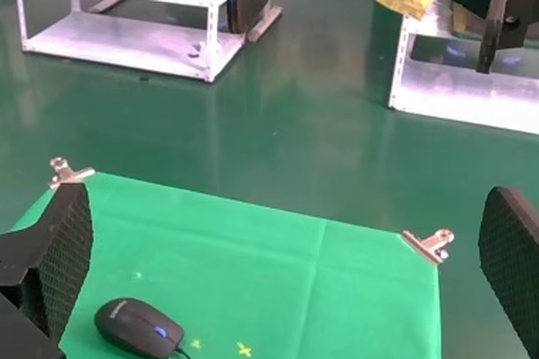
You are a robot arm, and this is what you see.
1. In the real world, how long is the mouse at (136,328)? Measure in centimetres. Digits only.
9.4
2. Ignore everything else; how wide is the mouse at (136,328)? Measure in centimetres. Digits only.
5.3
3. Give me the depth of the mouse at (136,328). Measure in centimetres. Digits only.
66.1
